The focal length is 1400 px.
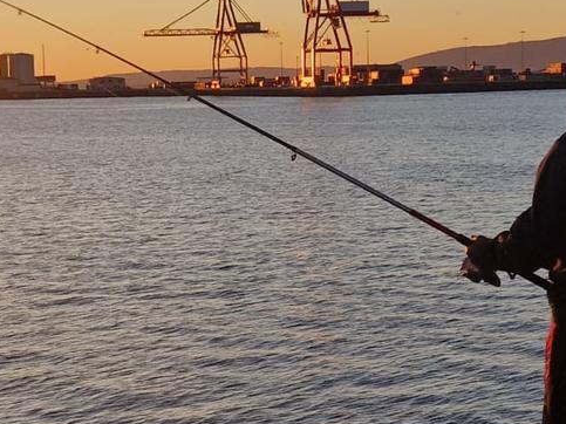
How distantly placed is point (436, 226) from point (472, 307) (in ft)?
33.7

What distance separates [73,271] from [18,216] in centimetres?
1077

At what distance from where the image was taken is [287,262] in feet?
69.2

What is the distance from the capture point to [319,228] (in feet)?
87.3

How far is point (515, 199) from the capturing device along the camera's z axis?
34292 millimetres

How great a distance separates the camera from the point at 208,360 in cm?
1272

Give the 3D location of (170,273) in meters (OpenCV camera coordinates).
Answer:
(-1.56, 0.85, 19.33)

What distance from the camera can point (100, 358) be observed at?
41.9 ft

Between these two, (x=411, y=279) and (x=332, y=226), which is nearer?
(x=411, y=279)

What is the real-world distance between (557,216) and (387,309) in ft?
38.4

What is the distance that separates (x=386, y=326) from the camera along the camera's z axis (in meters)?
14.8

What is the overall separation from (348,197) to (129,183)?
896 centimetres

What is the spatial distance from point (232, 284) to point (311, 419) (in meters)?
8.02

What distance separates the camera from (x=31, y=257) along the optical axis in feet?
71.2

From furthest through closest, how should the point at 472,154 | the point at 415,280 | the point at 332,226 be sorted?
the point at 472,154 > the point at 332,226 > the point at 415,280

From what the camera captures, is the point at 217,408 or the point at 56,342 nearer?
the point at 217,408

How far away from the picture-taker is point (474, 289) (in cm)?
1688

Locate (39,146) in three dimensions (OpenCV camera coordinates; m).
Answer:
(-12.82, -3.43, 73.13)

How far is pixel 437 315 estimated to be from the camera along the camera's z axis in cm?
1527

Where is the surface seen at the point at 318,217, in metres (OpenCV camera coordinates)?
(0.73, 0.11, 29.25)

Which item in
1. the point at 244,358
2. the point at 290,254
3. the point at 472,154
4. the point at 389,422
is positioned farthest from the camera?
the point at 472,154

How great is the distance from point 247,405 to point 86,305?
5.85 metres

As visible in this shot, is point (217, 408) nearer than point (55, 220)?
Yes
